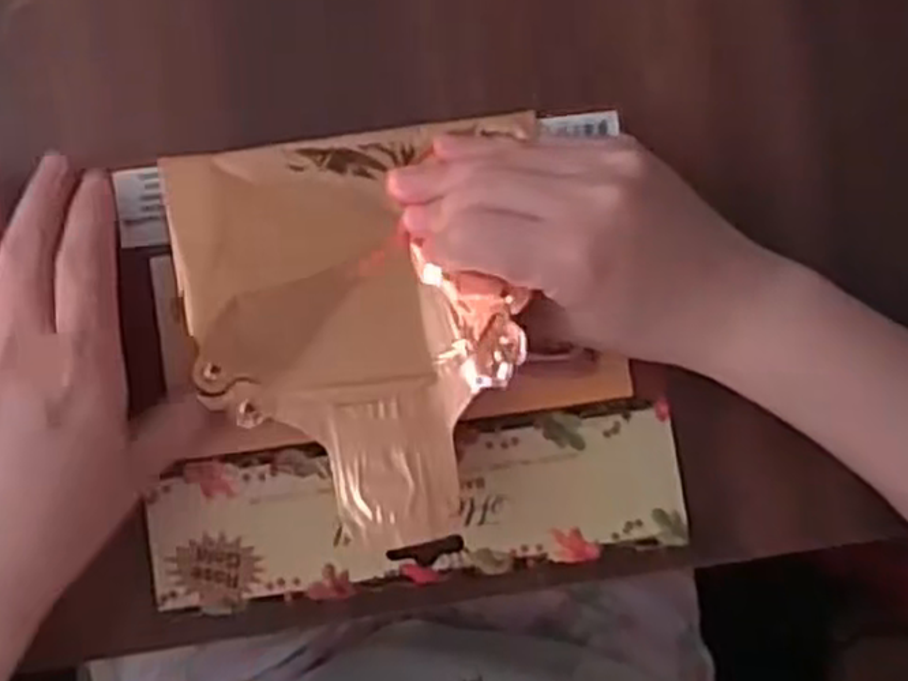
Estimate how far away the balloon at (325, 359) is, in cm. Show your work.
Opposite edges: (388, 128), (388, 551)
Real size ~ 14.5 cm
Size in the image = 551 - 128 = 423 px
Focal length ~ 990 px
Depth = focal length * real size / size in the image = 990 * 14.5 / 423 = 33.9 cm
